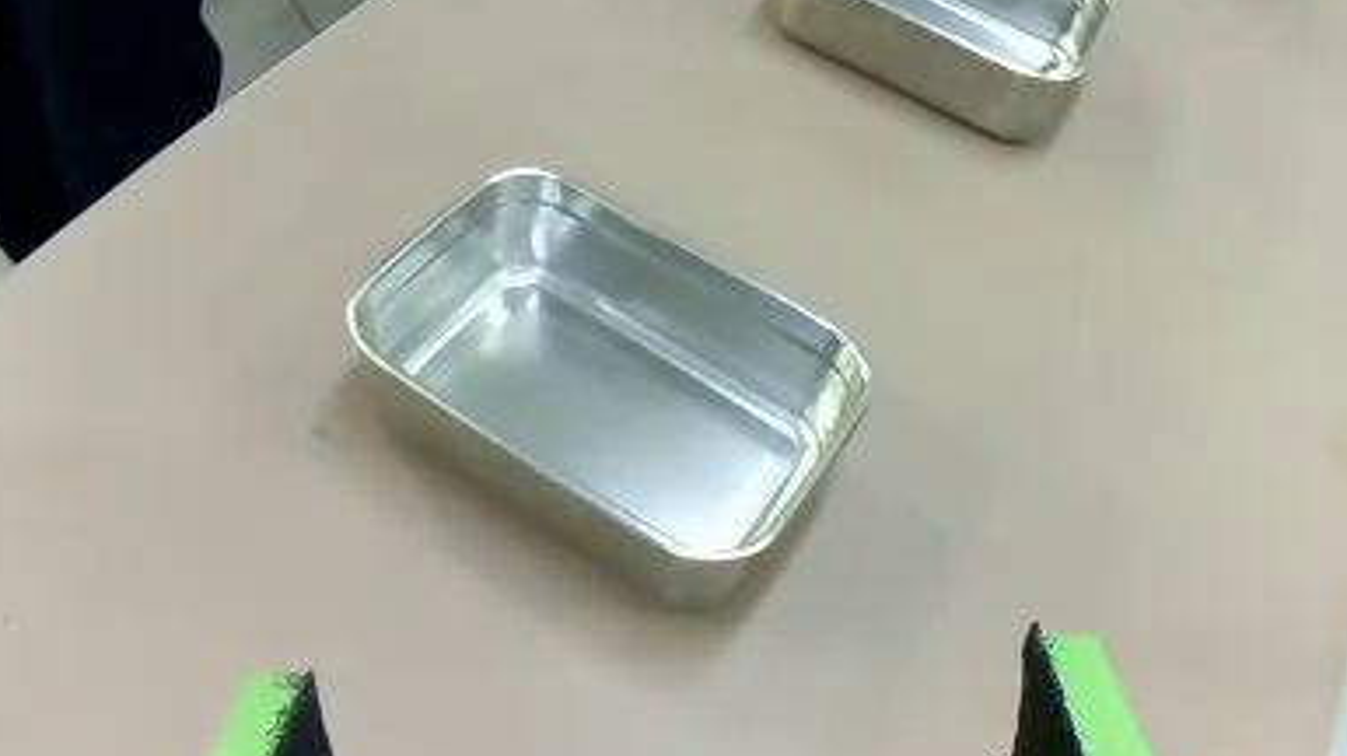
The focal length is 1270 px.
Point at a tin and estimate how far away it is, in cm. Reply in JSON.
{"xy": [607, 372], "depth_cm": 53.6}
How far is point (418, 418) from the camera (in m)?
0.477
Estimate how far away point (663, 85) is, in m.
0.671
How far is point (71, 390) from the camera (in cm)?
48.8
